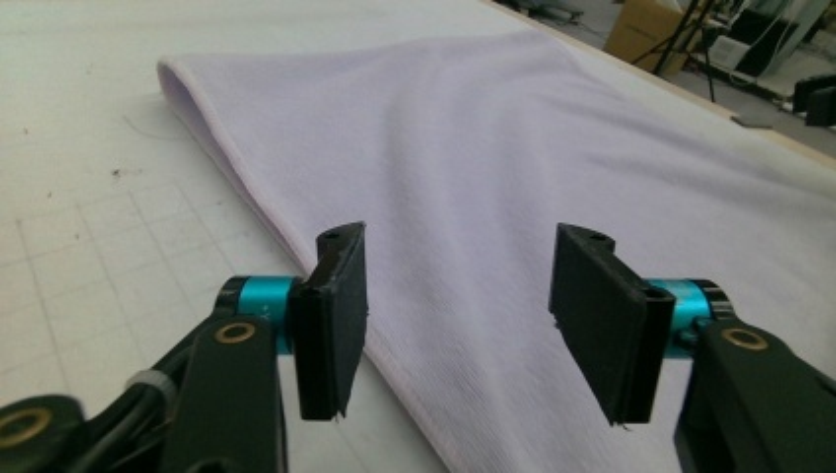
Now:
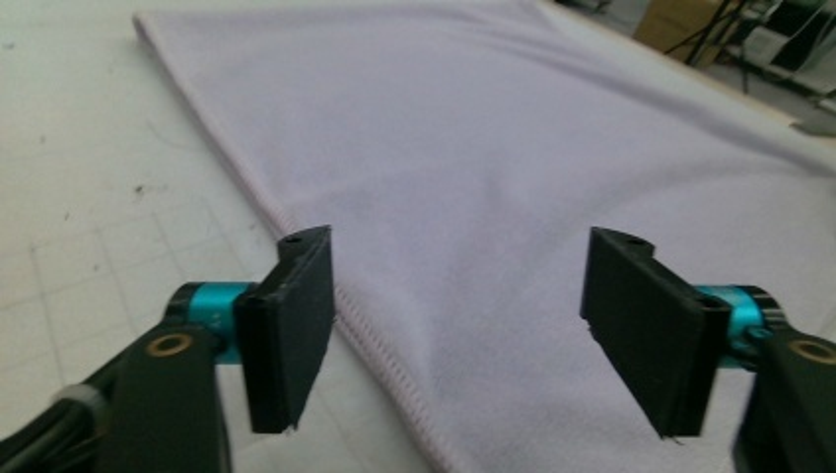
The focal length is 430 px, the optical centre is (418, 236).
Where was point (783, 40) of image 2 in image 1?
[746, 47]
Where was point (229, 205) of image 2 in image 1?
[199, 185]
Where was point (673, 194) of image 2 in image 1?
[609, 174]
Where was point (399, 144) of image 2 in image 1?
[357, 134]
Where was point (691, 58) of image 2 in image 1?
[659, 65]
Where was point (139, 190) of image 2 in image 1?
[116, 173]
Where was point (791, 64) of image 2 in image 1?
[754, 69]
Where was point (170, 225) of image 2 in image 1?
[145, 202]
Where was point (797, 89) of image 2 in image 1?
[761, 93]
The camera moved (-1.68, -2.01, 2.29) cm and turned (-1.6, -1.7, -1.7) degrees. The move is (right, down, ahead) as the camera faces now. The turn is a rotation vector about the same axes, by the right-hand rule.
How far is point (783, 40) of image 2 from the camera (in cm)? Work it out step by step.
Same point in image 1: (746, 47)
Lens distortion: small
With the camera's turn undone = (746, 47) rotated by (1.6, 1.7, 1.7) degrees = (777, 38)
Shift in x = 777 - 783 = -6 px, too small to triangulate
Depth by eye: about 255.3 cm
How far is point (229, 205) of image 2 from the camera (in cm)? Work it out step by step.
Same point in image 1: (199, 185)
Lens distortion: small
With the camera's turn undone = (199, 185) rotated by (1.6, 1.7, 1.7) degrees = (216, 167)
Shift in y = 167 - 205 = -38 px
Pixels from centre = 167 - 236 = -69 px
Depth = (focal length * move down - pixels from centre * move ahead) / shift = (430 * (-2.01) - (-69) * 2.29) / (-38) = (-864.3 - (-158.01)) / (-38) = -706.29 / (-38) = 18.6 cm
